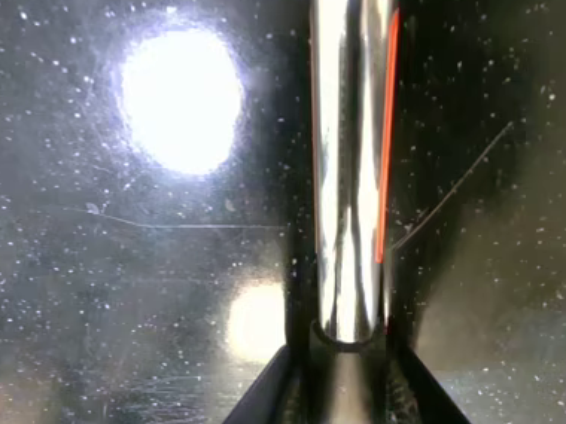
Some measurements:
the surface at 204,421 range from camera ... 11.4 cm
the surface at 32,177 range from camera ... 8.6 cm
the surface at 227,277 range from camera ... 9.1 cm
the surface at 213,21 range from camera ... 6.7 cm
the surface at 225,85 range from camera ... 7.2 cm
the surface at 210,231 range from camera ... 8.6 cm
